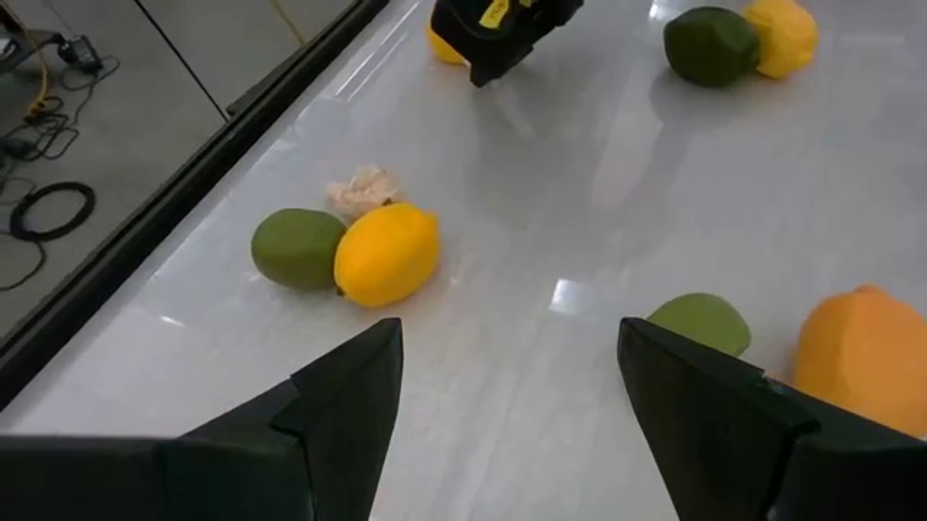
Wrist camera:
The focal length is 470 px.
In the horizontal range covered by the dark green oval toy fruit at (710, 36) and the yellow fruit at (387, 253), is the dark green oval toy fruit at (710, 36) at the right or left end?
right
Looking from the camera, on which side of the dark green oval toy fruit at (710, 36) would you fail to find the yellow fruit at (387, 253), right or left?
right
